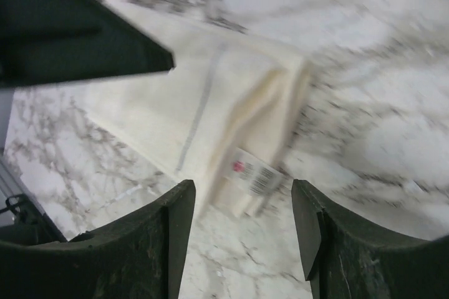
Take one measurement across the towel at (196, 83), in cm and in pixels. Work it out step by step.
True size ≈ 17.0 cm
Edges: (172, 178), (212, 25)
Size in pixels = sqrt((212 - 172)^2 + (178 - 25)^2) = 158 px
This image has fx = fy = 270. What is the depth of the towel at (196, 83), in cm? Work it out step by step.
Depth = focal length * true size / size in pixels = 270 * 17.0 / 158 = 29.1 cm
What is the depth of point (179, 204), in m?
0.114
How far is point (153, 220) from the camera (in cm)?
8.8
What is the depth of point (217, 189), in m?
0.271
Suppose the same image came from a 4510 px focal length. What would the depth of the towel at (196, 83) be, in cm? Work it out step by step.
Depth = focal length * true size / size in pixels = 4510 * 17.0 / 158 = 485.3 cm
